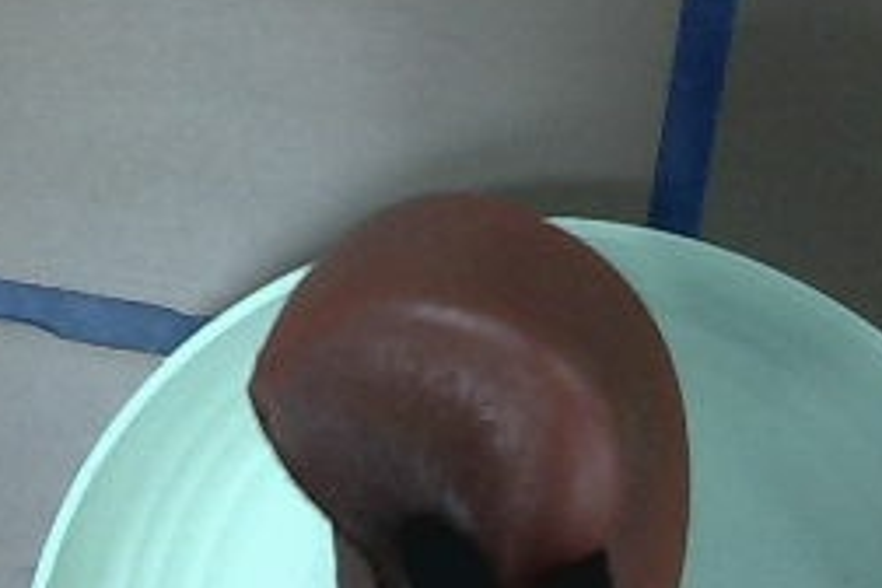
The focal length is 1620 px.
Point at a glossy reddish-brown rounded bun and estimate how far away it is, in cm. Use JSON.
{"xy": [463, 369], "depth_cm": 16.0}
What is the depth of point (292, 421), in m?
0.169
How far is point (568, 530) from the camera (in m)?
0.154
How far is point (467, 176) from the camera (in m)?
0.320
